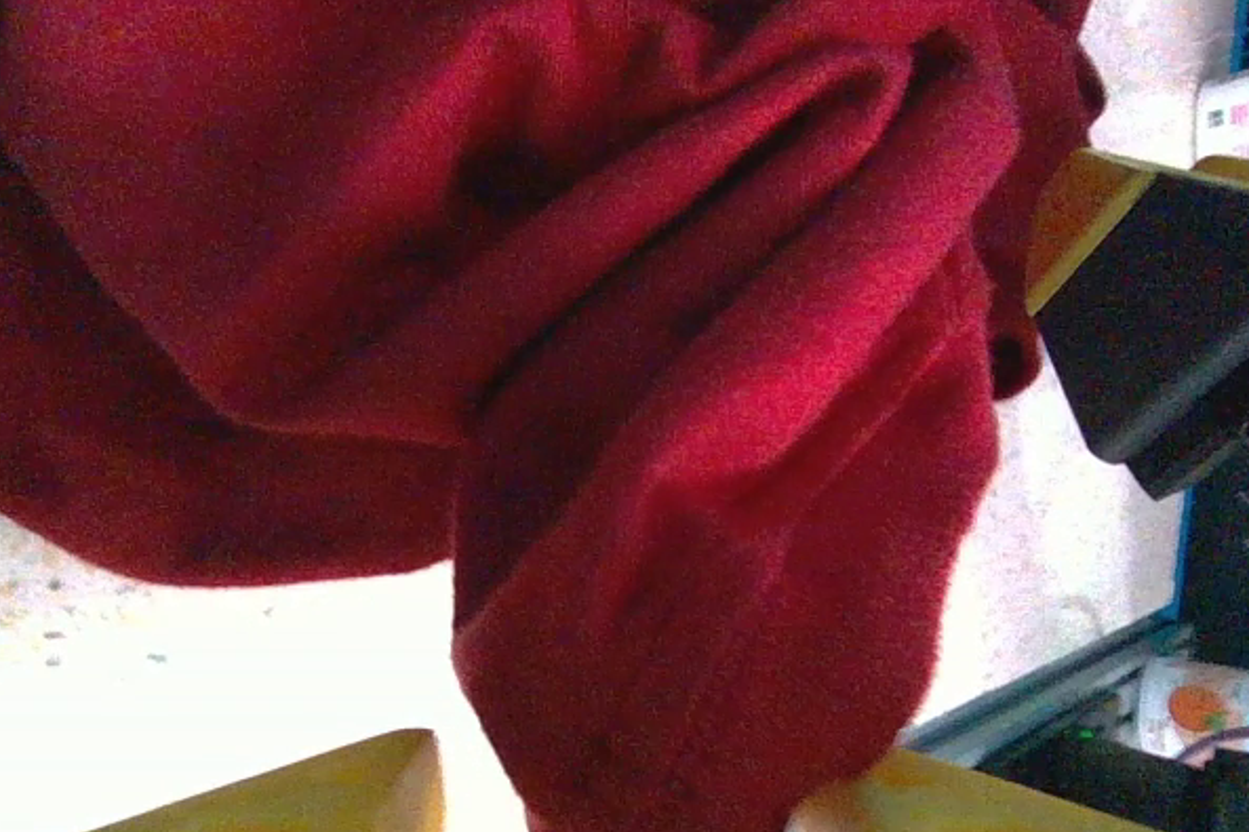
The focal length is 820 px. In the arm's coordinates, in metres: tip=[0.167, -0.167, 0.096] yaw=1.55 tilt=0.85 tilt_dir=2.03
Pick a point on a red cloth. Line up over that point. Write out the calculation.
Red cloth: at (576, 285)
Where the gripper would land: (617, 776)
Error right in the image ≈ 0.005 m (measured parallel to the ground, though from here the point appears left of the landing spot)
Error up in the image ≈ 0.056 m
Image right, in the arm's axes = (cos(yaw), sin(yaw)) = (cos(1.55), sin(1.55)) = (0.021, 1.000)
Image up, in the arm's axes = (-sin(yaw), cos(yaw)) = (-1.000, 0.021)
Move = error right × image right + error up × image up = 0.005 × (0.021, 1.000) + 0.056 × (-1.000, 0.021) = (-0.056, 0.006) m
New position = tip + move = (0.167, -0.167) + (-0.056, 0.006) = (0.111, -0.161) m
Length of the move = √((-0.056)² + 0.006²) = 0.056 m
Already lined up (within 0.02 m)? 0.056 ≥ 0.02, so no
